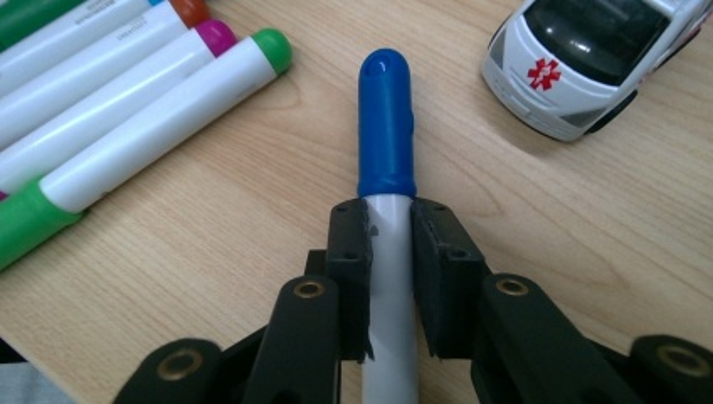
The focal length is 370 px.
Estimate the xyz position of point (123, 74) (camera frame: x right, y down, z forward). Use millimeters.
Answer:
(-77, -42, 120)

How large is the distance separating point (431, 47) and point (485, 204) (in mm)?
58

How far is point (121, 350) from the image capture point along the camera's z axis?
114mm

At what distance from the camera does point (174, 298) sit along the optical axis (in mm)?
116

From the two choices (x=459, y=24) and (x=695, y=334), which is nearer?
(x=695, y=334)

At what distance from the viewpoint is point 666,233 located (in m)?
0.108

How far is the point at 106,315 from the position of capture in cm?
11.7

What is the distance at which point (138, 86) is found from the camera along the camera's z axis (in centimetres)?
11.9

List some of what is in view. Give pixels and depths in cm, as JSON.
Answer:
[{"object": "ambulance", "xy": [587, 58], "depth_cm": 9.5}, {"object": "green-capped marker", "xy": [152, 118], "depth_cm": 11.6}, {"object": "blue-capped marker", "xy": [385, 127], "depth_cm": 9.1}]

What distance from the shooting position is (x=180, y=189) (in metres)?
0.124

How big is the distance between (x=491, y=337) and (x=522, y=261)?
55 mm

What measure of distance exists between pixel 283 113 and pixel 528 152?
8.3cm

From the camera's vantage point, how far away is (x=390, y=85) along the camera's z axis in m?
0.093

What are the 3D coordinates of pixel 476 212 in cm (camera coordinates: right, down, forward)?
(3.8, 0.3, 11.4)

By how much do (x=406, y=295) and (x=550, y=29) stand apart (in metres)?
0.081

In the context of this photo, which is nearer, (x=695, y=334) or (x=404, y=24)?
(x=695, y=334)

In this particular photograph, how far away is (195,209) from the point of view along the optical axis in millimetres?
122
